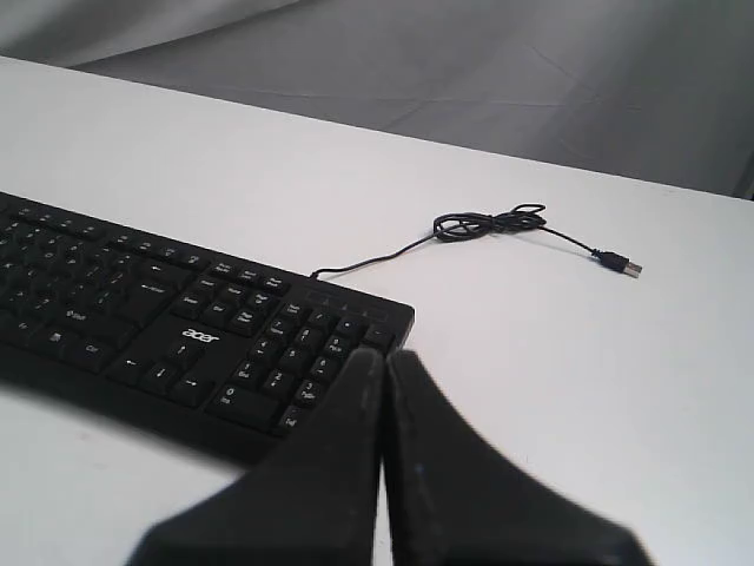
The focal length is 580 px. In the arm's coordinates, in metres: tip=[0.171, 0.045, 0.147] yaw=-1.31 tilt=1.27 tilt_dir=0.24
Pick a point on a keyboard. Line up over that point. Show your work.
Keyboard: at (176, 320)
Spot straight below the gripper: below the picture
Error right in the picture: about -0.109 m
Error up in the picture: about 0.181 m
Picture right, in the arm's axes = (cos(yaw), sin(yaw)) = (cos(-1.31), sin(-1.31)) = (0.258, -0.966)
Picture up, in the arm's axes = (-sin(yaw), cos(yaw)) = (0.966, 0.258)
Move = error right * picture right + error up * picture up = -0.109 * (0.258, -0.966) + 0.181 * (0.966, 0.258) = (0.147, 0.152) m
Goal = tip + move = (0.171, 0.045) + (0.147, 0.152) = (0.318, 0.197) m
Length of the move = sqrt(0.147^2 + 0.152^2) = 0.211 m
Already lined up (within 0.02 m)? 0.211 >= 0.02, so no
